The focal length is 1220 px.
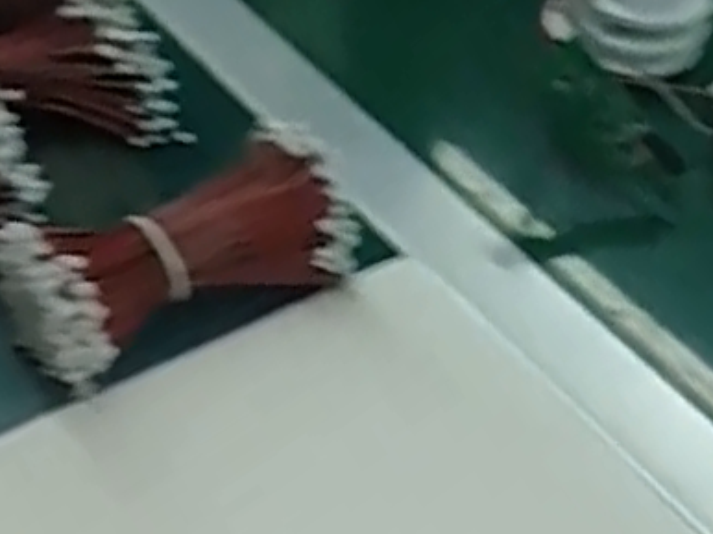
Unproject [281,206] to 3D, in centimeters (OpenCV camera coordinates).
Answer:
(-2.6, -2.1, 43.0)

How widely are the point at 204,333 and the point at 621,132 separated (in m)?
0.187

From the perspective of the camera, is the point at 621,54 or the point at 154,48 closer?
the point at 154,48

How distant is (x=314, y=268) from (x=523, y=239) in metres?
0.143

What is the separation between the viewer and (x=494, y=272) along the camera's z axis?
21.33 inches

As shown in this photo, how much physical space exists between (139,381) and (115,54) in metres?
0.149

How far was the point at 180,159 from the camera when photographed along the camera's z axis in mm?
516

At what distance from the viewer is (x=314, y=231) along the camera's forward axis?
432mm

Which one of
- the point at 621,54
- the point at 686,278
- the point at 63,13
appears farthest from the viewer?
the point at 686,278

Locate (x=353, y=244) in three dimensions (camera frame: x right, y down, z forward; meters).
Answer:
(-0.001, -0.008, 0.437)

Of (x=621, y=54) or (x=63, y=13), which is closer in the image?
(x=63, y=13)

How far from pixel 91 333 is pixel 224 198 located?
2.69 inches

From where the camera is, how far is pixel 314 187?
0.432 meters

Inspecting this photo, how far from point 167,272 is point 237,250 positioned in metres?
0.025

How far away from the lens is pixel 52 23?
49.4 centimetres

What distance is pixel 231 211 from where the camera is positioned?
428 millimetres

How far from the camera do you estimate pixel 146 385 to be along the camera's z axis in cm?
42.0

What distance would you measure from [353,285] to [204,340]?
0.059m

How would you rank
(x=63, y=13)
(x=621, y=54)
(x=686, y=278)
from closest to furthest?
(x=63, y=13) < (x=621, y=54) < (x=686, y=278)

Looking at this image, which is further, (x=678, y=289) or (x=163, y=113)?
(x=678, y=289)

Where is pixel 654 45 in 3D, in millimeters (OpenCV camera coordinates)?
(137, -102, 567)

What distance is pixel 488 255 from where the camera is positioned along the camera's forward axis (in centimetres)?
54.1

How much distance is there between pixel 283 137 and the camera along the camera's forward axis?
44.8cm
